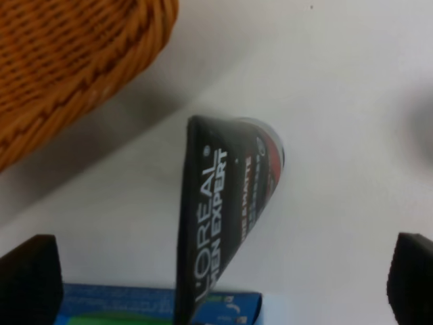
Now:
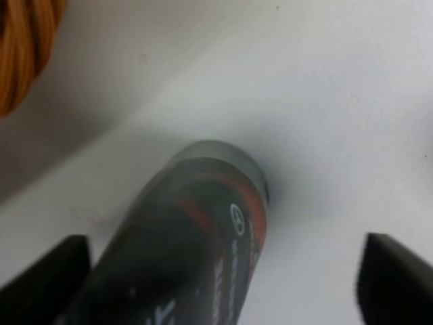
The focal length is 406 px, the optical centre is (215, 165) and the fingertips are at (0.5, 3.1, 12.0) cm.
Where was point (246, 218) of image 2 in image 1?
[266, 151]
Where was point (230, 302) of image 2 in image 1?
[254, 195]
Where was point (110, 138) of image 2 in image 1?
[177, 115]
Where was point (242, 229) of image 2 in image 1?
[263, 153]
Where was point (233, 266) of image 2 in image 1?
[257, 170]
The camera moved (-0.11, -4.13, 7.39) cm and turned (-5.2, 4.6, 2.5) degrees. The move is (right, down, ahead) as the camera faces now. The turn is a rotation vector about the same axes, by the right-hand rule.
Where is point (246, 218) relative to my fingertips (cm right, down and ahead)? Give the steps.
In image 1: (266, 151)
Lens distortion: small
Corrected for the turn = (266, 151) rotated by (5.2, -4.6, -2.5) degrees = (232, 113)
Shift in y = 113 − 218 = -105 px
Pixels from centre = 113 − 165 = -52 px
Depth = (focal length × move down − pixels from centre × move ahead) ÷ shift = (406 × (-4.13) − (-52) × 7.39) ÷ (-105) = (-1676.78 − (-384.28)) ÷ (-105) = -1292.5 ÷ (-105) = 12.3 cm
Right of the camera = (x − centre x) × depth ÷ focal length = (246 − 215) × 12.3 ÷ 406 = 0.9 cm
Down from the camera = (y − centre y) × depth ÷ focal length = (218 − 165) × 12.3 ÷ 406 = 1.6 cm
From the fingertips = (right, down, depth) − fingertips = (0.9, 1.6, 12.3) − (0.5, 3.1, 12.0) = (0.4, -1.5, 0.3) cm
If I closed now, would that point be between the fingertips? maybe
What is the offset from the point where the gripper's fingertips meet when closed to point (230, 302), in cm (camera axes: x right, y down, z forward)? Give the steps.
In image 1: (254, 195)
Lens distortion: small
Corrected for the turn = (254, 195) rotated by (5.2, -4.6, -2.5) degrees = (222, 157)
Shift in y = 157 − 302 = -145 px
Pixels from centre = 157 − 165 = -8 px
Depth = (focal length × move down − pixels from centre × move ahead) ÷ shift = (406 × (-4.13) − (-8) × 7.39) ÷ (-145) = (-1676.78 − (-59.12)) ÷ (-145) = -1617.66 ÷ (-145) = 11.2 cm
Right of the camera = (x − centre x) × depth ÷ focal length = (230 − 215) × 11.2 ÷ 406 = 0.4 cm
Down from the camera = (y − centre y) × depth ÷ focal length = (302 − 165) × 11.2 ÷ 406 = 3.8 cm
From the fingertips = (right, down, depth) − fingertips = (0.4, 3.8, 11.2) − (0.5, 3.1, 12.0) = (-0.1, 0.7, -0.8) cm
If I closed now, would that point be between the fingertips? yes
